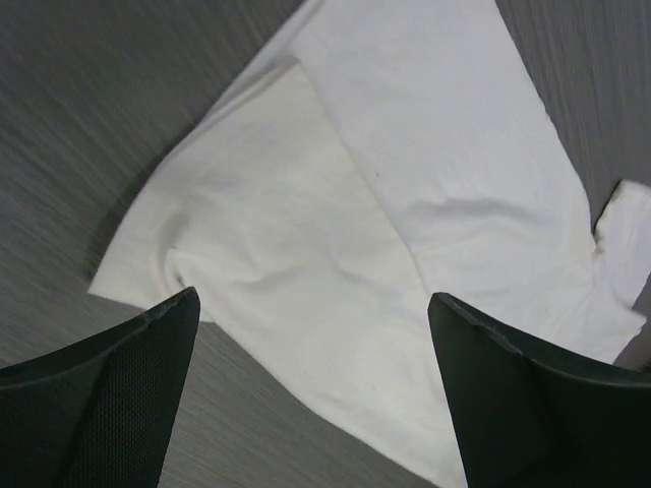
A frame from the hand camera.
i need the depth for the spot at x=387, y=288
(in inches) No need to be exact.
13 inches
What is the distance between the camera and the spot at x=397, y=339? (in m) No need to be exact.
0.36 meters
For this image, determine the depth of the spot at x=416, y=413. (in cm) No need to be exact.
42 centimeters
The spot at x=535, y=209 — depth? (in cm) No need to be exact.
39 centimeters
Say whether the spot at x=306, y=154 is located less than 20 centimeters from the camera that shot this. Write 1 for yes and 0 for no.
0
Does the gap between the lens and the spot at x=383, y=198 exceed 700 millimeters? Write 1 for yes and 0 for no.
0
